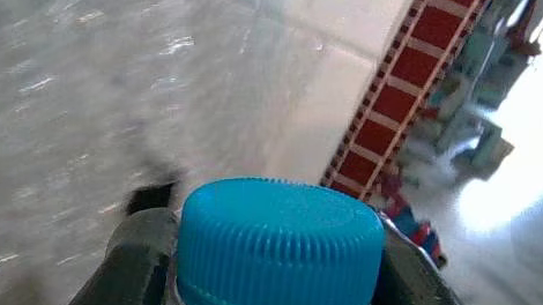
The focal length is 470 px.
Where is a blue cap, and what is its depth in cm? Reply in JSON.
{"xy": [277, 260], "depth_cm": 5.9}
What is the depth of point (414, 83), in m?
0.52
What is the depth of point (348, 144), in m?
0.58
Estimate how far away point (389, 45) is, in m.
0.51
